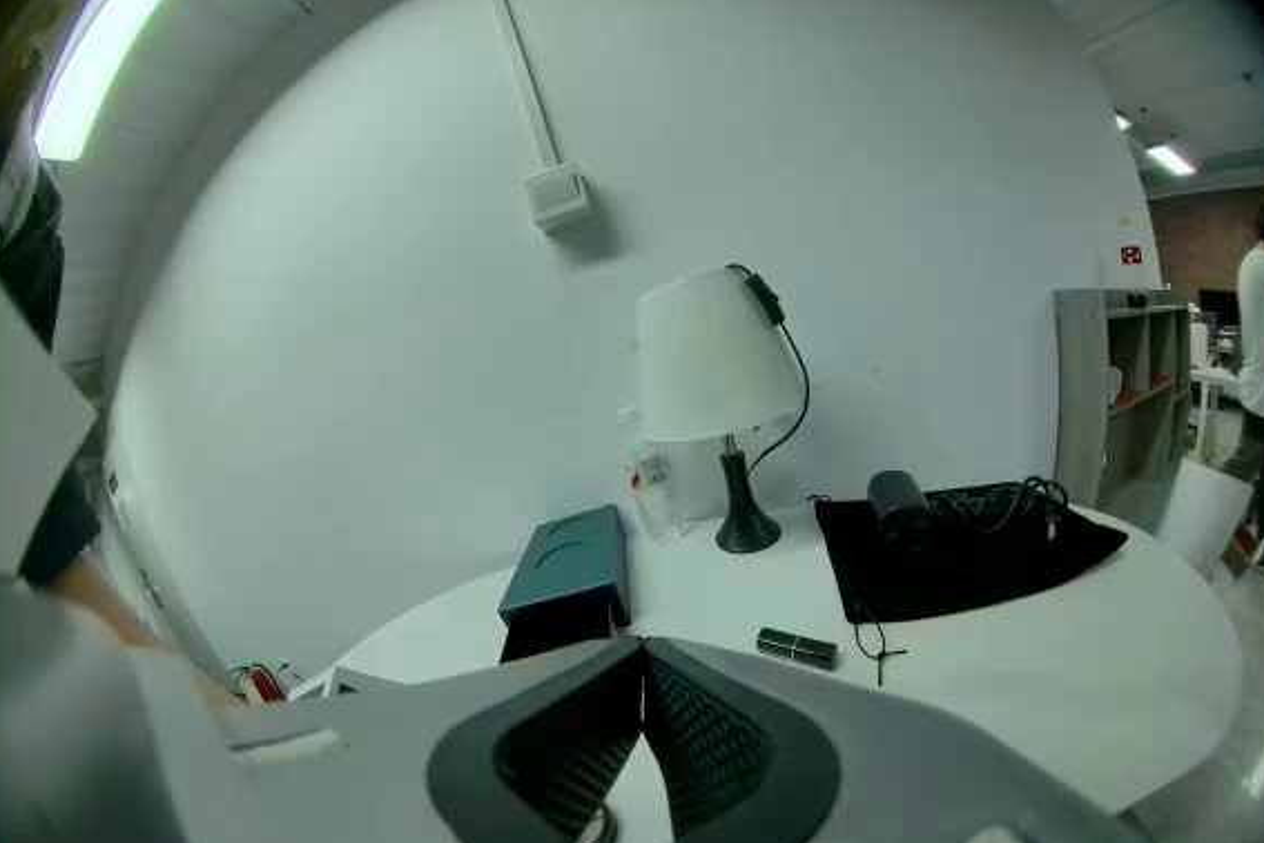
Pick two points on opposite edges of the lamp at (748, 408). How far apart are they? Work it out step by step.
Actual size: about 18.1 cm
Endpoints: (645, 418), (805, 403)
Apparent size = sqrt((805 - 645)^2 + (418 - 403)^2) = 161 px
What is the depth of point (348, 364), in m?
0.527
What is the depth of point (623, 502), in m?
0.595
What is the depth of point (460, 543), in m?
0.632
